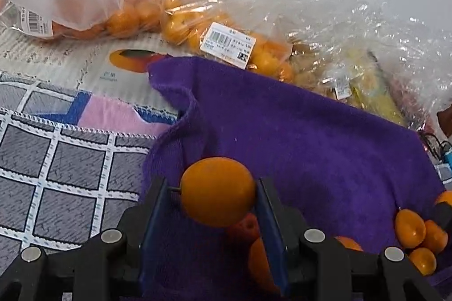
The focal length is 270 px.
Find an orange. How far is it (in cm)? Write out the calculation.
Position in the image: (217, 186)
Edges: (217, 157), (217, 227)
Apparent span = 227 - 157 = 70 px
Real span ~ 3.0 cm
Depth = focal length * real span / apparent span = 270 * 3.0 / 70 = 11.6 cm
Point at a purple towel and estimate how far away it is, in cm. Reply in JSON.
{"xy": [341, 164], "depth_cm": 25.9}
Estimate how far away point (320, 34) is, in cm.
32.8
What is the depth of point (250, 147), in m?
0.233
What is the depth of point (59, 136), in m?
0.177
